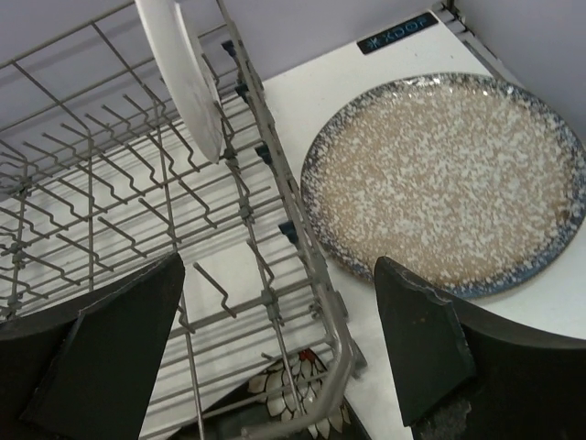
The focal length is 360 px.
The rack near (111, 187) would end up on which side, left or right, if the picture were turned through 180°?
Answer: right
Which way does the speckled grey plate near (449, 112) travel if it's shoved inward, toward the photo's middle, right or left?
Answer: left
